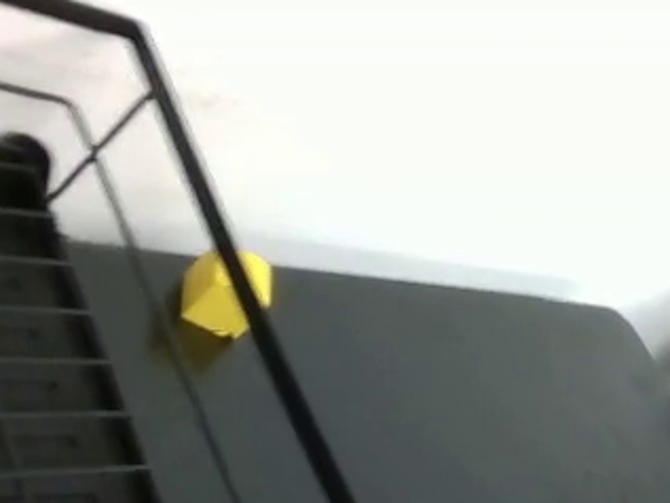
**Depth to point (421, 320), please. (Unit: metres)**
~0.912 meters

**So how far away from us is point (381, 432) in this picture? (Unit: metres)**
~0.791 meters

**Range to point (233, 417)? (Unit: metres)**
~0.715 meters

